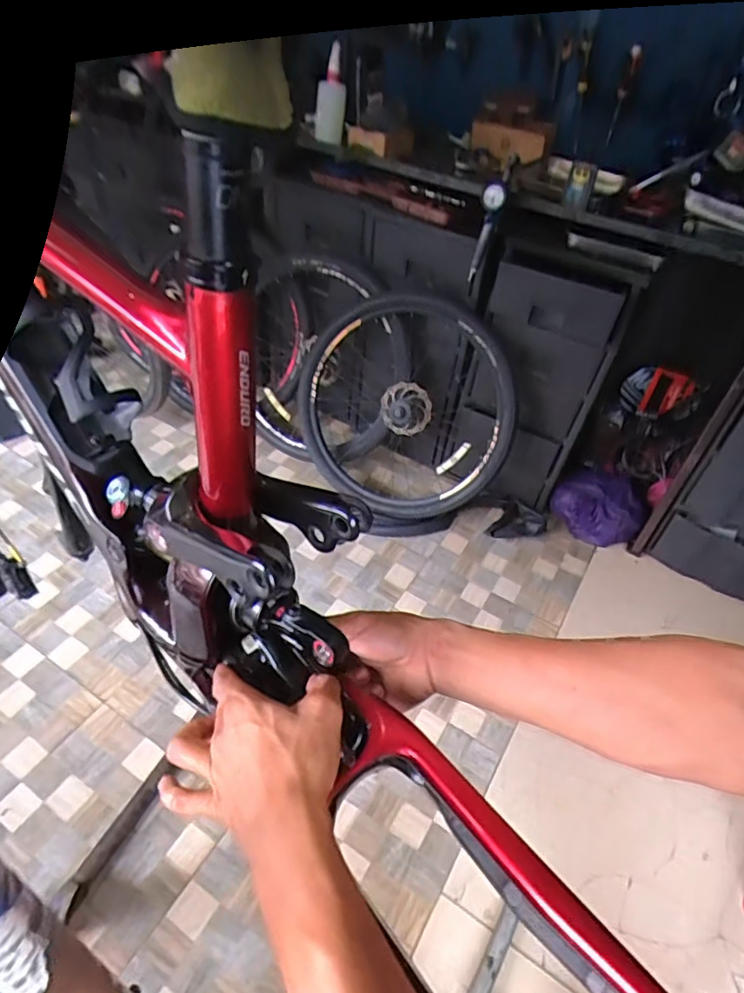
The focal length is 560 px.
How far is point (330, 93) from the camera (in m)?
1.502
